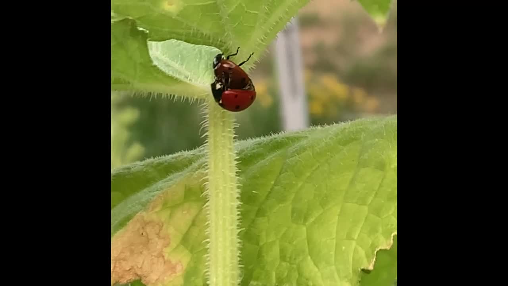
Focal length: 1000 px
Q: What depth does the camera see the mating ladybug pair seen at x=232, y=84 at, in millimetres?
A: That's 164 millimetres.
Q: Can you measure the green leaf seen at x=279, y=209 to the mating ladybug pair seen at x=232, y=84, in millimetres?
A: Around 22 millimetres.
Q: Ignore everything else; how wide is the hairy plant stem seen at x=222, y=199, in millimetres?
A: It measures about 5 millimetres.
